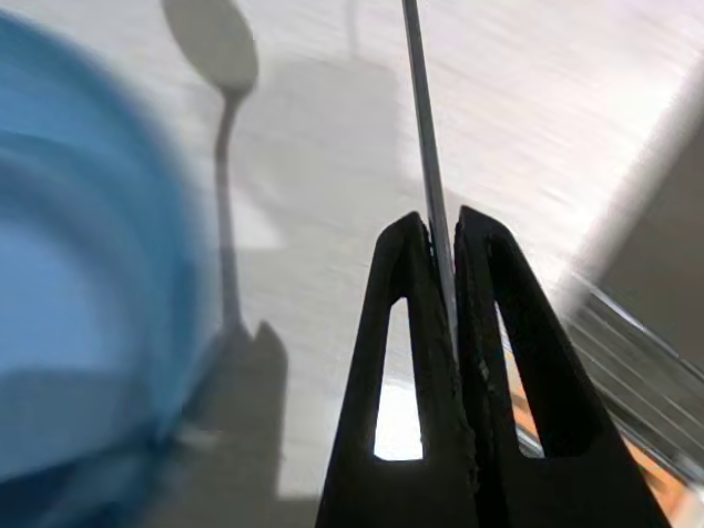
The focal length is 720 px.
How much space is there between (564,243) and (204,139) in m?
0.143

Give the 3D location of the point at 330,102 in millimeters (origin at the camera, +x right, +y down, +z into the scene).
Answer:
(-8, -63, 283)

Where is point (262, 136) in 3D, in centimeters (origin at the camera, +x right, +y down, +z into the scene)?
(-3.4, -4.8, 27.6)

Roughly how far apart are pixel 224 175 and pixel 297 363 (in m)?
0.075

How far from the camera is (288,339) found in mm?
257

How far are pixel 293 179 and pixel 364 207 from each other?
29 millimetres

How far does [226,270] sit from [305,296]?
3.0 centimetres

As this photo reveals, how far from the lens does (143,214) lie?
24.7 cm

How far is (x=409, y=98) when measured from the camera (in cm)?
28.7

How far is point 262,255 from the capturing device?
10.38 inches

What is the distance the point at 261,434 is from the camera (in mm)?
250

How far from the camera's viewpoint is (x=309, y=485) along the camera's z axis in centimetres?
24.8

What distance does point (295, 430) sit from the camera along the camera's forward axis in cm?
25.0

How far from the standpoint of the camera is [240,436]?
0.249m

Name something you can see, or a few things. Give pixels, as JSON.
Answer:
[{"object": "spoon", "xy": [411, 40]}]
